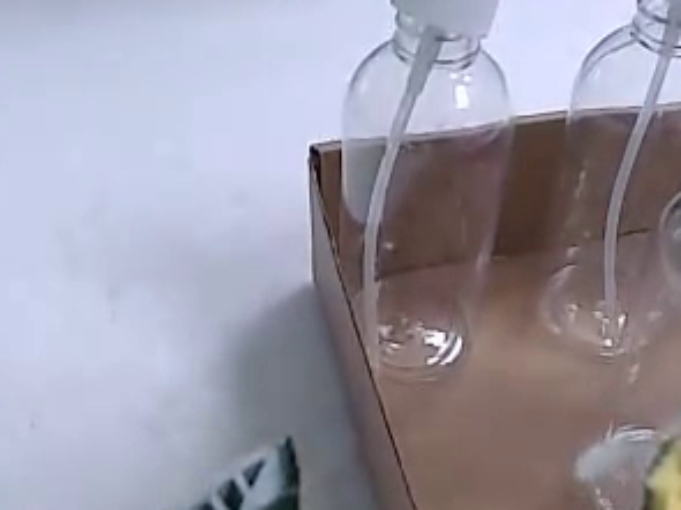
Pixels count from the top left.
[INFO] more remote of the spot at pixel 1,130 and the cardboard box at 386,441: the spot at pixel 1,130
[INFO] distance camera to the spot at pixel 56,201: 0.376 meters
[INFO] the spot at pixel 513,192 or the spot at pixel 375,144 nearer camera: the spot at pixel 375,144
